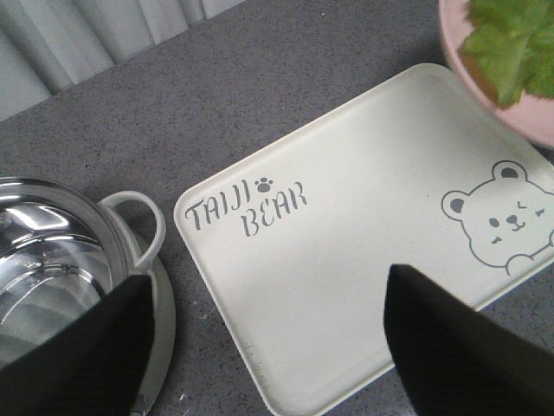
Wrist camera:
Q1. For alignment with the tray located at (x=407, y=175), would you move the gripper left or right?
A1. Right

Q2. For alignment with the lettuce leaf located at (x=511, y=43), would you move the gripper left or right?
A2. Right

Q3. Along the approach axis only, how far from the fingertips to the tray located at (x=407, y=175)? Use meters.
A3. 0.349m

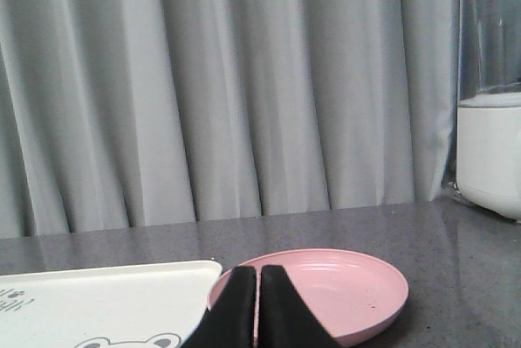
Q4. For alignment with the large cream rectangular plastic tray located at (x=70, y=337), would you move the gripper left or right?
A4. Left

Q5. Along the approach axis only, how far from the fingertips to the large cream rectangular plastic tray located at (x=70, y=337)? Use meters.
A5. 0.255m

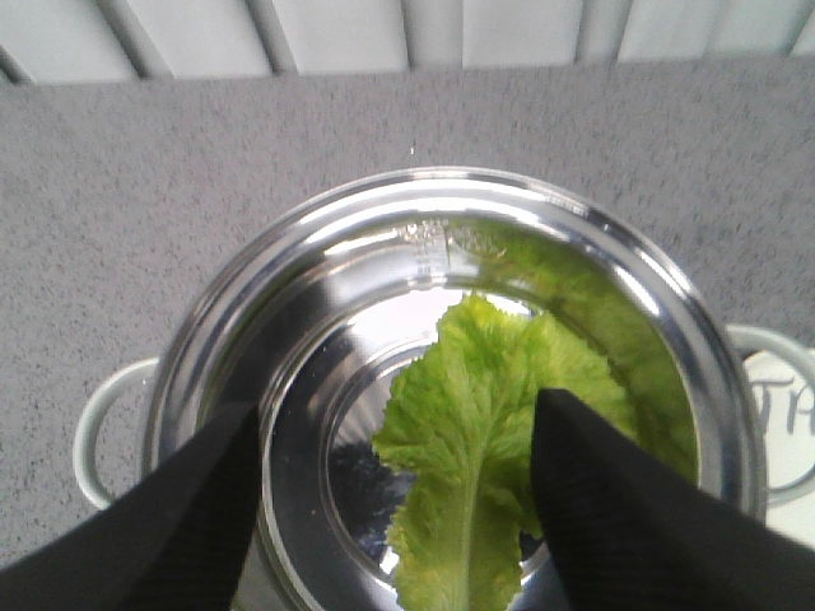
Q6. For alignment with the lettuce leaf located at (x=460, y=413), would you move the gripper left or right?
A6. Right

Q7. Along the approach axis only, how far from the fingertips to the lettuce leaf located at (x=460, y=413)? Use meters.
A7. 0.164m

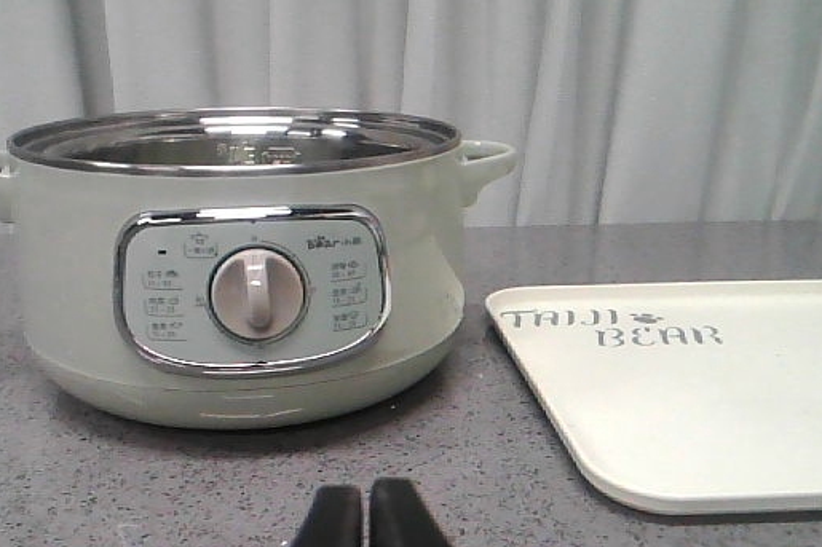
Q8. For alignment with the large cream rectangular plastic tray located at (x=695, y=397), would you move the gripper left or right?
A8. Right

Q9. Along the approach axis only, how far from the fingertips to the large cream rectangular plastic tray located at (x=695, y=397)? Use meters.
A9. 0.273m

